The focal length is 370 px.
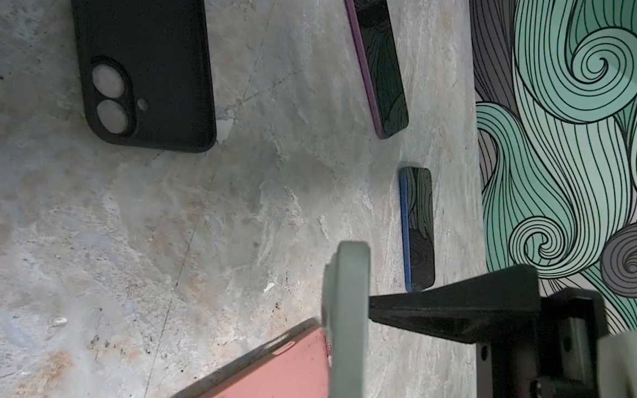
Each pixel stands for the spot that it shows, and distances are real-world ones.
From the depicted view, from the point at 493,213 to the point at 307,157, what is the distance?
56.0 centimetres

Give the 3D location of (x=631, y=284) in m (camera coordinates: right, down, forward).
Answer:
(0.549, 0.141, 0.601)

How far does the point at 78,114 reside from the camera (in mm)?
202

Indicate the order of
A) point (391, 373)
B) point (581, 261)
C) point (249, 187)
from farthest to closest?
point (581, 261), point (391, 373), point (249, 187)

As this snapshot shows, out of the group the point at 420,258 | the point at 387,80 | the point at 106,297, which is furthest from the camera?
the point at 420,258

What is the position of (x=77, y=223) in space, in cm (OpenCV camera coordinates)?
(-12.2, 1.3, 19.5)

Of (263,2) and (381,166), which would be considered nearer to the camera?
(263,2)

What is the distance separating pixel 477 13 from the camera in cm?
75.1

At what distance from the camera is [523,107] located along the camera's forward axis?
0.704 metres

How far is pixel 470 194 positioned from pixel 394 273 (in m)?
0.290

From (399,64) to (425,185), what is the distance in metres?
0.143

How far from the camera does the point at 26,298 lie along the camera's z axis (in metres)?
0.176

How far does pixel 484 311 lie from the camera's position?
0.142m

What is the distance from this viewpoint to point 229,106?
0.899 feet

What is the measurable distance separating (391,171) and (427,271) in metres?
0.136

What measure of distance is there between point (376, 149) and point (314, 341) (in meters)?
0.208

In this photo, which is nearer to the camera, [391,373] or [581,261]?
[391,373]

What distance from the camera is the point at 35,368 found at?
174 millimetres

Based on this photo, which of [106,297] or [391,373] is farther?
[391,373]

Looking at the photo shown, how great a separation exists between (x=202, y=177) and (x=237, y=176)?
28 millimetres

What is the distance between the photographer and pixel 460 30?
0.647 meters

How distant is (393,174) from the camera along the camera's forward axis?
440 mm

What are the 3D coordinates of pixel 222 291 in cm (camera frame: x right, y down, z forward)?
(-6.5, 6.0, 25.3)
